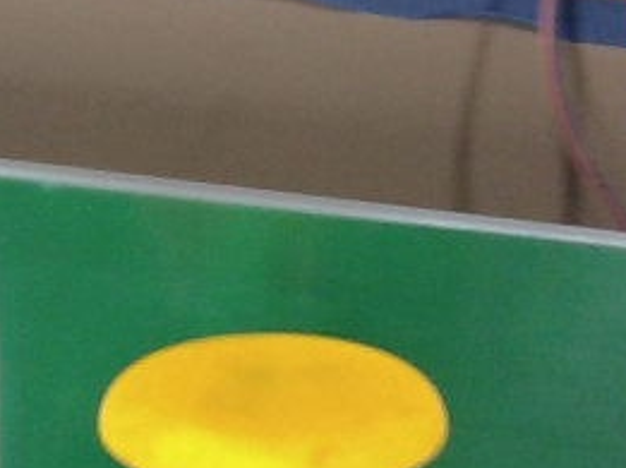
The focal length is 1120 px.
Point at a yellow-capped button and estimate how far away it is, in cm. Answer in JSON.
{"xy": [265, 428], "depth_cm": 13.5}
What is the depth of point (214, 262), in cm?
16.7
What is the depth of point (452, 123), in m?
0.234
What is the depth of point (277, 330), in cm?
16.9
